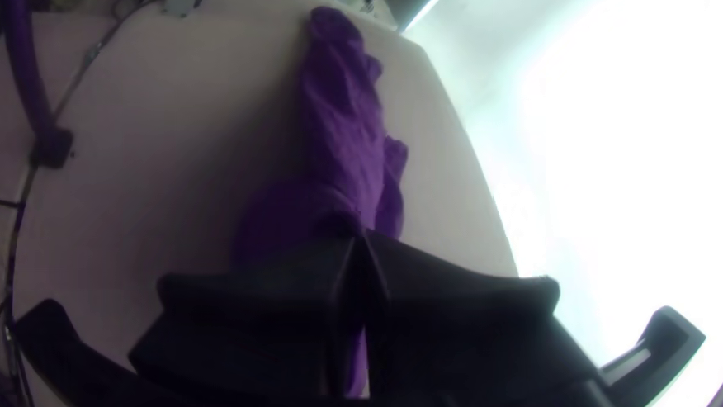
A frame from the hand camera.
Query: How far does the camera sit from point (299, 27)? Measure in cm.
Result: ~48.1 cm.
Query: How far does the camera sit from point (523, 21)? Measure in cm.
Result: ~61.7 cm.
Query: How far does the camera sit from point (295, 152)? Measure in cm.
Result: ~34.3 cm.
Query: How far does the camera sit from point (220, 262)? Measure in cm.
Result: ~23.7 cm.
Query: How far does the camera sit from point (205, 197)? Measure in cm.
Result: ~25.4 cm.
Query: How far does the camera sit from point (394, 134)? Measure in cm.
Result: ~47.7 cm.
